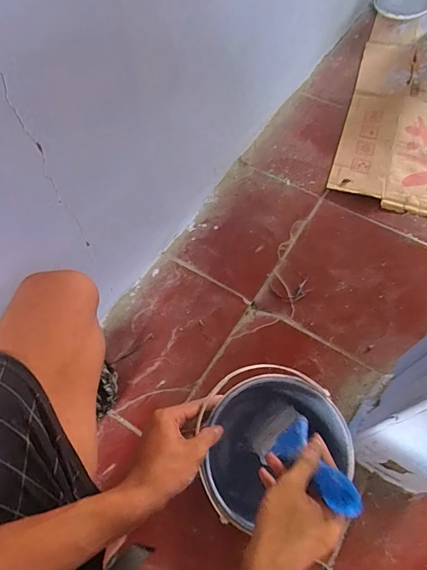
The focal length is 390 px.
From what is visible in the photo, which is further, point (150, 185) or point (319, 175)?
point (319, 175)

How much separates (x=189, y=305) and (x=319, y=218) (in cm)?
36.9

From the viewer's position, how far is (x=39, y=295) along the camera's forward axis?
1.559 ft

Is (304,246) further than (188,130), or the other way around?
(304,246)

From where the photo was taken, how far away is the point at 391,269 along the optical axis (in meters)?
0.82

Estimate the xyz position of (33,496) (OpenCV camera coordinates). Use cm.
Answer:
(-17.0, 20.0, 37.1)

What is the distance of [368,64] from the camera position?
1.18m

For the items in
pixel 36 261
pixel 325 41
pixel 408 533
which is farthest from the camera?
pixel 325 41

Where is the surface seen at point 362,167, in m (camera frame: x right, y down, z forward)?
(0.372, -0.293, 0.962)

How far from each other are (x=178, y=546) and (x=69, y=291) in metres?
0.43

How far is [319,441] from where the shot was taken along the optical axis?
17.01 inches

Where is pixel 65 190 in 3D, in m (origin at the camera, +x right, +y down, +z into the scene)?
(-0.204, -0.130, 0.540)

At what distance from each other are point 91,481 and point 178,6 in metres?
0.63

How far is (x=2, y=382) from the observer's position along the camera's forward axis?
0.40 m

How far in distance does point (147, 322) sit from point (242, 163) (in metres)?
0.49

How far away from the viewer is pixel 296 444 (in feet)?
1.48

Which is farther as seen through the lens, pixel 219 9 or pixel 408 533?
pixel 219 9

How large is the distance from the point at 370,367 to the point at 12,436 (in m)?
0.59

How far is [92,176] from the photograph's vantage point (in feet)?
1.91

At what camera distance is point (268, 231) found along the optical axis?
34.66 inches

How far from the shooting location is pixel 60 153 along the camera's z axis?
1.686 feet

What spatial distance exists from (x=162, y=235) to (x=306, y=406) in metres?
0.45

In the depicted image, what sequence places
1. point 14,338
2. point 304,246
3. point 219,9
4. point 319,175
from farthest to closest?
point 319,175, point 304,246, point 219,9, point 14,338
